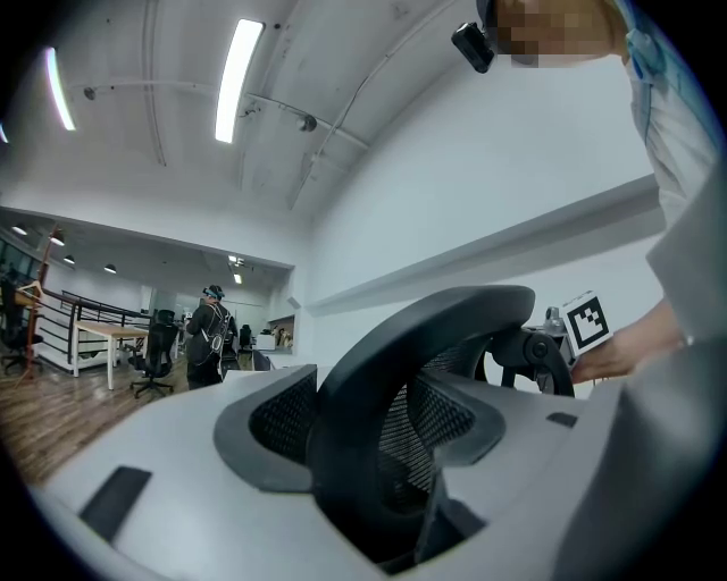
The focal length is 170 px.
Of the two, point 233,308 and point 302,322, the one nearest the camera is point 302,322.
In camera coordinates, point 403,218 has a depth of 1.04 metres.
The z-distance from the camera to point 340,173 is 2.04 metres.
The camera is separated from point 407,276 by 1.08 metres.
From point 340,173 to point 256,276 it is 4.60 metres.
As far as I can tell, point 449,169 is 0.80 metres from the camera.
In camera coordinates, point 256,276 has a depth of 5.10 metres.
